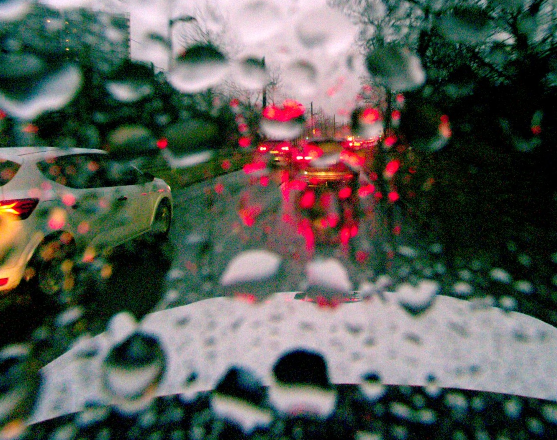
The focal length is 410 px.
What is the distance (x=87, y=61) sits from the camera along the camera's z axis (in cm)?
1013

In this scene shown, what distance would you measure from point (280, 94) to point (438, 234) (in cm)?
3510

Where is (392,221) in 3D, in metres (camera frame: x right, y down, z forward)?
(2.96, 0.04, 10.30)

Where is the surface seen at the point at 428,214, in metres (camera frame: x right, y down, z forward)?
(2.74, -0.09, 7.22)

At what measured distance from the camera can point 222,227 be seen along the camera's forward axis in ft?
24.3

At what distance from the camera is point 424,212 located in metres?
7.43

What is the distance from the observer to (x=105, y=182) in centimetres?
512

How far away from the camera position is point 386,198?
10333mm

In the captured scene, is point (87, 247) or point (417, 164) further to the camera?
point (417, 164)

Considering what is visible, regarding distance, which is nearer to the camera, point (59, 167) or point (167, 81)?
point (59, 167)

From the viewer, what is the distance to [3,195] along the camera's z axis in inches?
145

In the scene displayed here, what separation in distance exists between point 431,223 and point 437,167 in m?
6.61

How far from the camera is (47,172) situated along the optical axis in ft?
13.8

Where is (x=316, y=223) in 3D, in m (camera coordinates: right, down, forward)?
(1.02, 0.08, 10.55)

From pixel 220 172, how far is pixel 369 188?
9.78 meters

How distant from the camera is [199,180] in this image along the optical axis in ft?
51.2

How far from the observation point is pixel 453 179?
9.81 m

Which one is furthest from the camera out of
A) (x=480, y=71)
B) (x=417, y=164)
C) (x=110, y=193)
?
(x=480, y=71)

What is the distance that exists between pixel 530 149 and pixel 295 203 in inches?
223

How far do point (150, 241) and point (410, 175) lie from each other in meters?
9.13

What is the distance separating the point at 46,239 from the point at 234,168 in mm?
17227

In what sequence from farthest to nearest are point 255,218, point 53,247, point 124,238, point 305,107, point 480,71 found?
1. point 480,71
2. point 305,107
3. point 255,218
4. point 124,238
5. point 53,247

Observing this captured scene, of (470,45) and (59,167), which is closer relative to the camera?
(59,167)
